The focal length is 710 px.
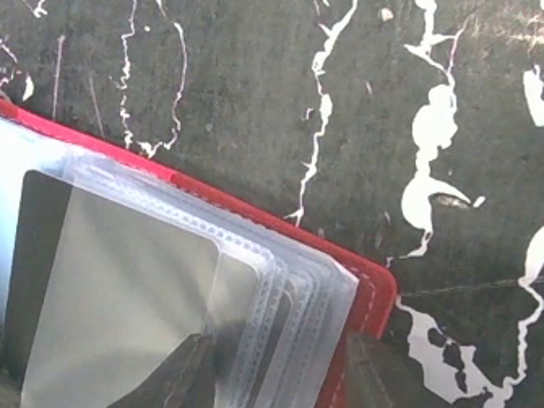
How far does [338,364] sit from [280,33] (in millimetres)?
72

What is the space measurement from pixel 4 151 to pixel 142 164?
35mm

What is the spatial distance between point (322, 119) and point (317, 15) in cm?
2.1

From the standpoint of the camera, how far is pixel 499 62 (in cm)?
13.2

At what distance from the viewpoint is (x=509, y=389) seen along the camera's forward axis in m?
0.140

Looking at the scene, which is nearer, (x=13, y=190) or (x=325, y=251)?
(x=325, y=251)

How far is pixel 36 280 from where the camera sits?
167 millimetres

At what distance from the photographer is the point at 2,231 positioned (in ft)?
0.579

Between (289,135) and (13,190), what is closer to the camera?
(289,135)

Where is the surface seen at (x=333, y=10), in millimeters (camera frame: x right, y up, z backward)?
(12, 39, -144)

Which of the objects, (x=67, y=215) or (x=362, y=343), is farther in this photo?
(x=67, y=215)

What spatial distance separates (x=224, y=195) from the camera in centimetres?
16.1

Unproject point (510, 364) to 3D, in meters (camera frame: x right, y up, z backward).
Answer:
(0.048, -0.033, -0.139)

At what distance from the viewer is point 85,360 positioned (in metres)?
0.165

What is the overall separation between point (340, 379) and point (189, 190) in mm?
55

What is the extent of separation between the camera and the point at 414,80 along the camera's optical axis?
13.9 centimetres

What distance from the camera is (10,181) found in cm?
17.3

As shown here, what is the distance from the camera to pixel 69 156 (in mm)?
168

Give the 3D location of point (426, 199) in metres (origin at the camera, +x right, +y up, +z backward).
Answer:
(0.031, 0.001, -0.142)

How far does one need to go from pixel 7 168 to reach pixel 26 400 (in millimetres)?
57
